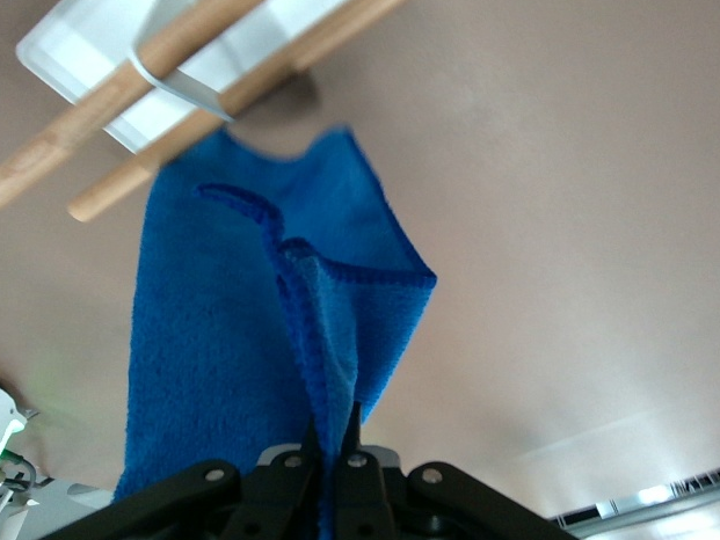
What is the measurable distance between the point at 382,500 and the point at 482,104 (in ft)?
1.135

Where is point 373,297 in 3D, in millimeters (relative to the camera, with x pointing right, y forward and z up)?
(5, 174, -11)

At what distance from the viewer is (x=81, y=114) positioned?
209mm

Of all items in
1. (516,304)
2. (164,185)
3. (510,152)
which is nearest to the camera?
(164,185)

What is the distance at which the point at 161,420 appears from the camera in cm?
15.5

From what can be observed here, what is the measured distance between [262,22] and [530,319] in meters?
0.491

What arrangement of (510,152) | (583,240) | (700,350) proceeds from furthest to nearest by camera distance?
(700,350), (583,240), (510,152)

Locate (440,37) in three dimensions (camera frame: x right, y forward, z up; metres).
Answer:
(0.058, 0.327, 0.170)

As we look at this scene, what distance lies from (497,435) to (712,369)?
42.2cm

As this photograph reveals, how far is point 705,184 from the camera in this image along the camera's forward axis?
0.477 m

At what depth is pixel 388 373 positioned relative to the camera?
17.7cm

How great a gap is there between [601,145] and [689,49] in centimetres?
9.4

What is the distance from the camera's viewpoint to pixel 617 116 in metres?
0.398

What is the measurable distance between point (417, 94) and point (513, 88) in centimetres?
7.9

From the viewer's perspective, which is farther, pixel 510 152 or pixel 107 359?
pixel 107 359

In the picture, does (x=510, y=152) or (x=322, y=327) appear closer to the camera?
(x=322, y=327)

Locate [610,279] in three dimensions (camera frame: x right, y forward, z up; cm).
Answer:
(32.4, 57.5, -1.3)

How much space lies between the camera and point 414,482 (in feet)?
0.353

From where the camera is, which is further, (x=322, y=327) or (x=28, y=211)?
(x=28, y=211)

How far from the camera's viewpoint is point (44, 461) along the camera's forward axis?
69.8 centimetres

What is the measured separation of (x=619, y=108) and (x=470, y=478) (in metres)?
0.398

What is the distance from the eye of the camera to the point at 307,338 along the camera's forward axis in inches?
5.32

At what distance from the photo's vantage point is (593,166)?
1.426ft
